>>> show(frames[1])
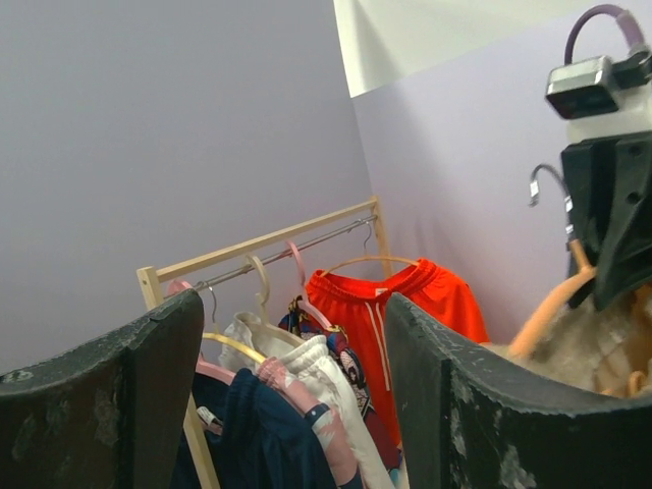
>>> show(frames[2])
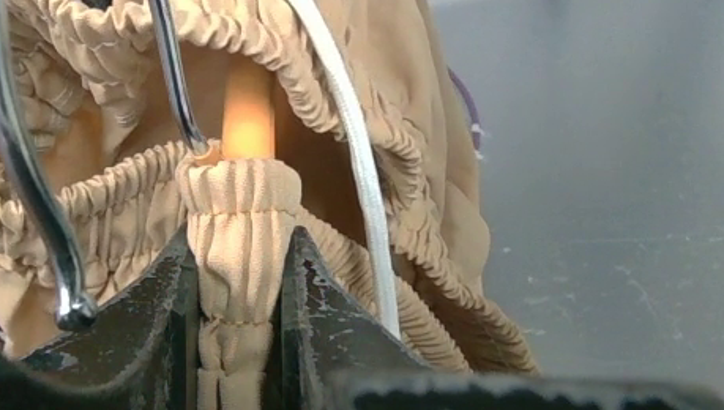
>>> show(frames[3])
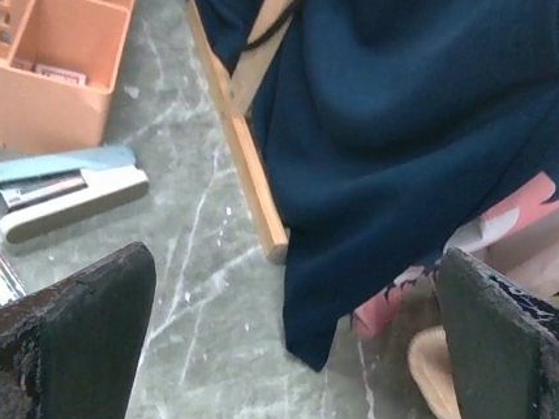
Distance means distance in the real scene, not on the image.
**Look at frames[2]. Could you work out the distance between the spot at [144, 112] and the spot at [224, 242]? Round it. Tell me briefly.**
Approximately 2 in.

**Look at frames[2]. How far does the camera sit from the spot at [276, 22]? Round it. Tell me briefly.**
Roughly 6 in.

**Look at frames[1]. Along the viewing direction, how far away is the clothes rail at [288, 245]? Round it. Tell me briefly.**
It's 29 in away.

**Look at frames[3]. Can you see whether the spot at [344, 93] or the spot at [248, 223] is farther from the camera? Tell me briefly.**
The spot at [248, 223], I'd say.

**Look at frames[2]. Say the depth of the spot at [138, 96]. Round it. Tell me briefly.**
The spot at [138, 96] sits about 5 in away.

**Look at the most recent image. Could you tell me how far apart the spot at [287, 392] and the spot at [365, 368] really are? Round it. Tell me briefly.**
That's roughly 3 in.

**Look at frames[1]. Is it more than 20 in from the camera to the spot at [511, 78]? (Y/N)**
Y

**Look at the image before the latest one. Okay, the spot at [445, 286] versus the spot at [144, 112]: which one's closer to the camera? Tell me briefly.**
The spot at [144, 112], I think.

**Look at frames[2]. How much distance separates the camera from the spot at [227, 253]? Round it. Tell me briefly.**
About 4 in from the camera.

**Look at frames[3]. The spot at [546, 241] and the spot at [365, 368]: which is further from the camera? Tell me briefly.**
The spot at [365, 368] lies farther out.

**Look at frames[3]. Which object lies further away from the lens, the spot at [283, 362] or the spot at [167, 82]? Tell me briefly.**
The more distant is the spot at [167, 82].

